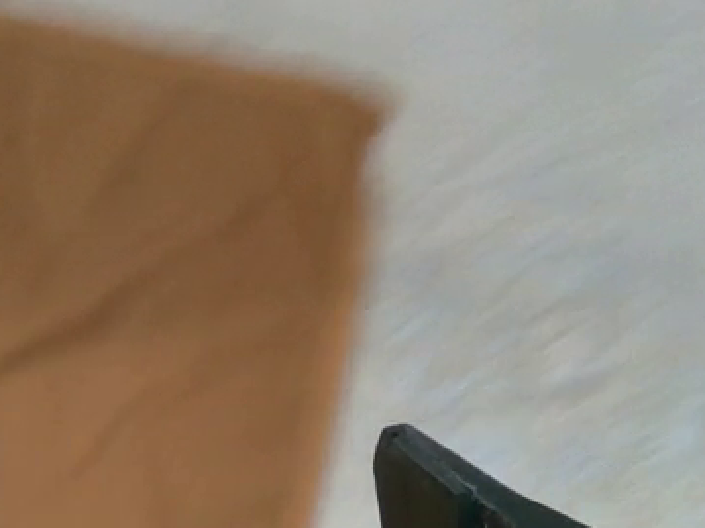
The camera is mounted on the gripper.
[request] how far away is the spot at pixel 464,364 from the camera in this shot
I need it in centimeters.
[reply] 28.2 centimeters
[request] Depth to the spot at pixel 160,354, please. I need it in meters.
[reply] 0.259 meters
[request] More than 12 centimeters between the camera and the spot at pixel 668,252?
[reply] yes
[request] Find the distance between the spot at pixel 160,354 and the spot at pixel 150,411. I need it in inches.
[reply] 0.7 inches
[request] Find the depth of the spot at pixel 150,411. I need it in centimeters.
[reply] 25.6 centimeters
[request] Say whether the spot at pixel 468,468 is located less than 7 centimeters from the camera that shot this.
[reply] no
